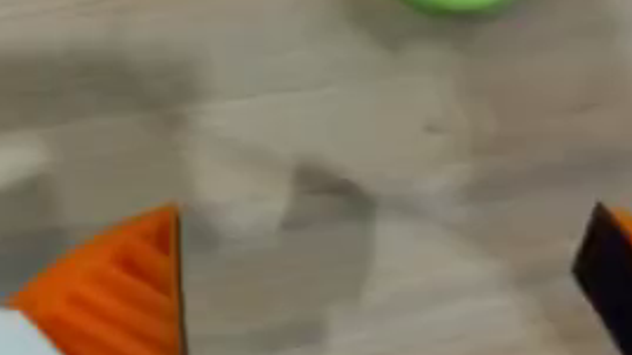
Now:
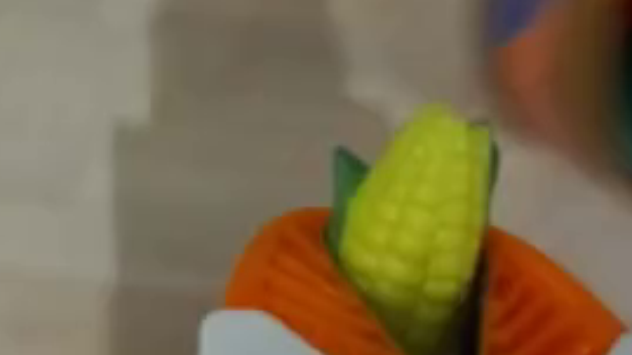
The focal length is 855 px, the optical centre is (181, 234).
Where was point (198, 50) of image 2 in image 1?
out of view
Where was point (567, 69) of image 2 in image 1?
out of view
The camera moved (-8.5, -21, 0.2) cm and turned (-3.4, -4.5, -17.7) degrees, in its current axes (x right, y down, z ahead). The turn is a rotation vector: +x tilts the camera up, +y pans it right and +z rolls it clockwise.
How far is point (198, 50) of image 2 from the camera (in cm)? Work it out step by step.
Match in image 1: out of view, so can't triangulate
Depth by eye ≈ 32.9 cm
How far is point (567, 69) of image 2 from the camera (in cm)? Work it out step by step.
Match in image 1: out of view, so can't triangulate
Depth by eye ≈ 25.2 cm
